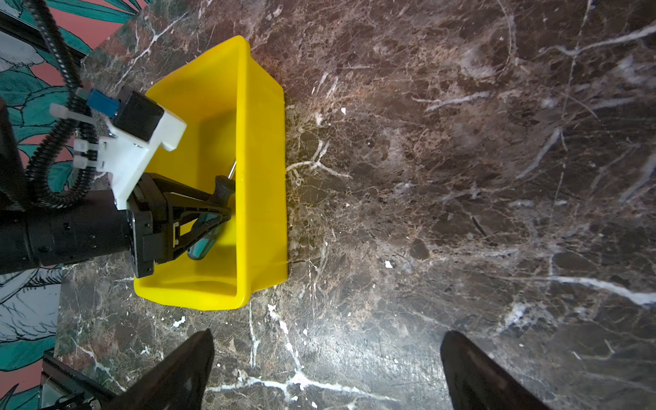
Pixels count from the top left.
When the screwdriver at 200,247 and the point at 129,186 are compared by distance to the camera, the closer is the point at 129,186.
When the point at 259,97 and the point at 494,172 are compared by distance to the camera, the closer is the point at 494,172.
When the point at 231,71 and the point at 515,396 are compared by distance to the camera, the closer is the point at 515,396.
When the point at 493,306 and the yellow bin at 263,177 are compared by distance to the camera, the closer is the point at 493,306.
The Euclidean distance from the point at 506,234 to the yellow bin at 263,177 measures 21.0 cm.
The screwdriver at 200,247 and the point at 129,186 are 10.4 cm apart.
